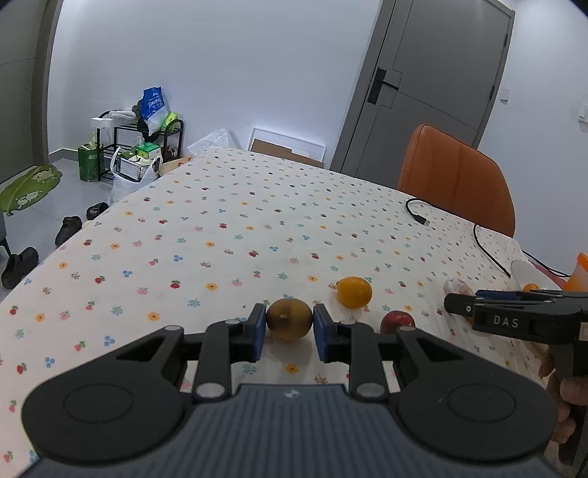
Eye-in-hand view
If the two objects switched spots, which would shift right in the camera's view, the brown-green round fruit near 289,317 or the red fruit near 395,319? the brown-green round fruit
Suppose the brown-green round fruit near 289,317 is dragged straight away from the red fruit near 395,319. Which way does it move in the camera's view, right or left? left
